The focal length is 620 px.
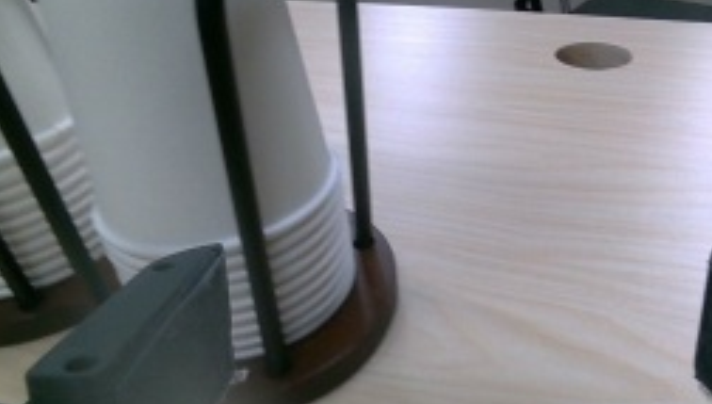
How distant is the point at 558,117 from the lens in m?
0.328

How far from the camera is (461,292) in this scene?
0.722ft

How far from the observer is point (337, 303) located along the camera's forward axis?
0.657 feet

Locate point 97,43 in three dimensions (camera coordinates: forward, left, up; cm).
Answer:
(14.5, 5.8, 3.5)

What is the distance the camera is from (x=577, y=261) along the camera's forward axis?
0.227 m

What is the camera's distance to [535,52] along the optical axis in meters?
0.409

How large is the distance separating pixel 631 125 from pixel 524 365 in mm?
179

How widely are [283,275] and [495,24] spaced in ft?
1.158

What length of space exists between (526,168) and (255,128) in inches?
6.60

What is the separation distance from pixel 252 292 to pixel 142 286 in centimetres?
8.1

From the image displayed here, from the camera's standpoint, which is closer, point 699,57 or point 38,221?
point 38,221

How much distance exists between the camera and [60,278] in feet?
0.766

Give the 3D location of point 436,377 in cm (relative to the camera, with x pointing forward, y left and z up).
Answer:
(18.9, -2.6, -5.5)

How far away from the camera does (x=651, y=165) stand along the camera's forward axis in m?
0.279

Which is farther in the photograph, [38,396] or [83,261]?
[83,261]

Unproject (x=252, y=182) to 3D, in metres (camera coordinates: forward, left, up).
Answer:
(0.152, 0.025, 0.005)

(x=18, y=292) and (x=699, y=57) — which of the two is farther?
(x=699, y=57)

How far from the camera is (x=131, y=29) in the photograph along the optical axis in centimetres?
14.2

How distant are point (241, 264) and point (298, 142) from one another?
3.7cm

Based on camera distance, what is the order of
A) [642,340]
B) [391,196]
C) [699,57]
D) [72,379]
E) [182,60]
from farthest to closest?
1. [699,57]
2. [391,196]
3. [642,340]
4. [182,60]
5. [72,379]

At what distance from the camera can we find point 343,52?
197mm

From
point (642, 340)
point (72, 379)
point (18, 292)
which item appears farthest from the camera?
point (18, 292)

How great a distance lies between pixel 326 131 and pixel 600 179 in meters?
0.148
